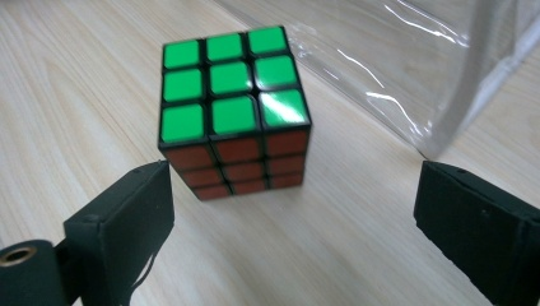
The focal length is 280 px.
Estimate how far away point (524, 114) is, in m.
0.162
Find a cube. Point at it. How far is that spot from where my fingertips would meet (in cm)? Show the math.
Where the fingertips would meet: at (291, 169), depth ≈ 11.2 cm
Cube: at (234, 117), depth ≈ 10.1 cm
Forward = object depth - fingertip depth = 10.1 - 11.2 = -1.1 cm
Right of the fingertips ≈ -2.1 cm
Down from the fingertips ≈ -1.9 cm
Total distance = √(forward² + right² + down²) = √((-1.1)² + (-2.1)² + (-1.9)²) = 3.0 cm
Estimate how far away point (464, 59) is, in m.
0.185
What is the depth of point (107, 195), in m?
0.066
